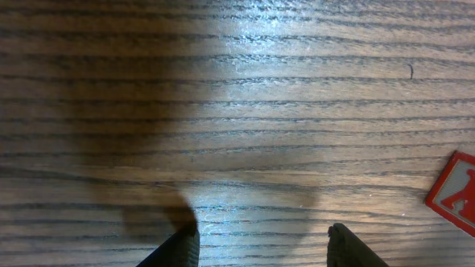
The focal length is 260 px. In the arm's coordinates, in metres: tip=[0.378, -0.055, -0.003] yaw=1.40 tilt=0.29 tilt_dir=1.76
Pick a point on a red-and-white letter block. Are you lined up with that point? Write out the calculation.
Red-and-white letter block: at (471, 197)
Spot straight below the gripper: (251, 225)
Error right in the image: about 0.090 m
Error up in the image: about 0.008 m
Image right, in the arm's axes = (cos(yaw), sin(yaw)) = (cos(1.40), sin(1.40)) = (0.170, 0.985)
Image up, in the arm's axes = (-sin(yaw), cos(yaw)) = (-0.985, 0.170)
Move = error right * image right + error up * image up = 0.090 * (0.170, 0.985) + 0.008 * (-0.985, 0.170) = (0.007, 0.090) m
Goal = tip + move = (0.378, -0.055) + (0.007, 0.090) = (0.385, 0.035) m
Length of the move = sqrt(0.007^2 + 0.090^2) = 0.090 m
Lined up (within 0.02 m)? 0.090 >= 0.02, so no
